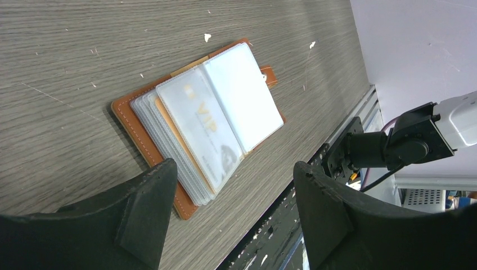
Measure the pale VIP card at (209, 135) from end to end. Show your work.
True span ≈ 9.0 cm
Edge pixels: (176, 77), (231, 173)
Span in pixels = sqrt((231 - 176)^2 + (173 - 77)^2) = 111 px
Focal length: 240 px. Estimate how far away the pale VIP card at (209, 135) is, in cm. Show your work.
Depth = focal length * true span / span in pixels = 240 * 9.0 / 111 = 19.5 cm
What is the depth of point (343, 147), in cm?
42.1
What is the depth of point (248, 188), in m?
0.251
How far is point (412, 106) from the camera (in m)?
0.623
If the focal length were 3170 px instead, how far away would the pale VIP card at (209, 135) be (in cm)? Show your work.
Depth = focal length * true span / span in pixels = 3170 * 9.0 / 111 = 257.0 cm
